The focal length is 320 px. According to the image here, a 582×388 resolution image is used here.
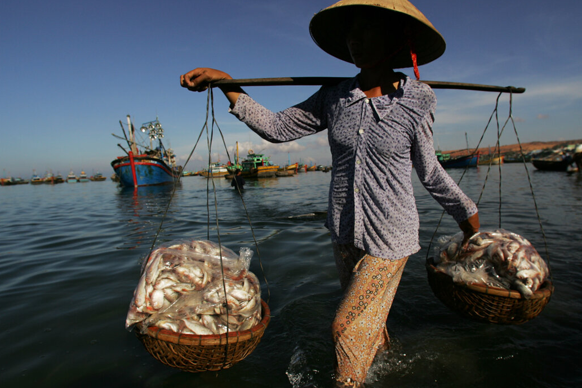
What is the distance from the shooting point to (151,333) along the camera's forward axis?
144cm

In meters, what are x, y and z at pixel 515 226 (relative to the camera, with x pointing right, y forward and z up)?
(4.29, 6.00, -0.61)

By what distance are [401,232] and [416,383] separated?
1.07 meters

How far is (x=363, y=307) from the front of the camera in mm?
1483

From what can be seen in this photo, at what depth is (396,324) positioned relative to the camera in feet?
8.82

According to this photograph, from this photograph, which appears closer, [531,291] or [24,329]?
[531,291]

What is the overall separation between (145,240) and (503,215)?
7586 mm

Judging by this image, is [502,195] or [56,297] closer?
[56,297]

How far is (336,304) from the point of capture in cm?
315

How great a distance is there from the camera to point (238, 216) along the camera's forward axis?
29.7 ft

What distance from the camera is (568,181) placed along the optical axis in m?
15.2

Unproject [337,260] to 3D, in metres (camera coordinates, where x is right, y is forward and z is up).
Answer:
(0.26, 1.78, -0.37)

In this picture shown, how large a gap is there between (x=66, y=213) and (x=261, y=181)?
72.3 ft

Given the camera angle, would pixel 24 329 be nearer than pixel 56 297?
Yes

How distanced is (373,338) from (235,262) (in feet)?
2.91

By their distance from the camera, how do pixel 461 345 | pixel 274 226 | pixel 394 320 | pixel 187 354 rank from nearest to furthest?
pixel 187 354 → pixel 461 345 → pixel 394 320 → pixel 274 226

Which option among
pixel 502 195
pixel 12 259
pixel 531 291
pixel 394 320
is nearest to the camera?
pixel 531 291

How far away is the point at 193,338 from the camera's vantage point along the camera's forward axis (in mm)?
1401

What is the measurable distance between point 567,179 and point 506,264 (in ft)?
65.0

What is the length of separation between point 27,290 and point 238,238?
10.2 ft

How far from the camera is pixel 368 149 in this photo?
1472mm

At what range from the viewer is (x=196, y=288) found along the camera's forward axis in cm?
170

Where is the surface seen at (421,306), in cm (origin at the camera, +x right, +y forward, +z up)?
(124, 301, -106)
